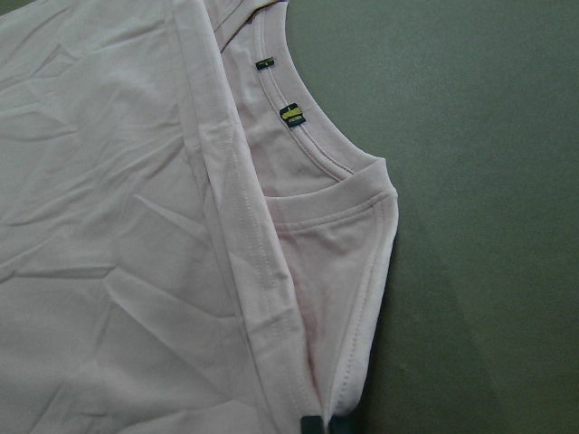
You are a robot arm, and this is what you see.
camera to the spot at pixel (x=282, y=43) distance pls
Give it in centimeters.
28.5 centimeters

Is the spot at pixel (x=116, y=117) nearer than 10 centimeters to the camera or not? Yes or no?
No

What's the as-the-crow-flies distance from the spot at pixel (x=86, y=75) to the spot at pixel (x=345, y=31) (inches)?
7.9 inches

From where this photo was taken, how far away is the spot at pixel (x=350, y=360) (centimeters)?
16.7 centimeters

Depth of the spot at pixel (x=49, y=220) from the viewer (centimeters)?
27.3 centimeters

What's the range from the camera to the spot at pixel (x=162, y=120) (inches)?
11.1 inches

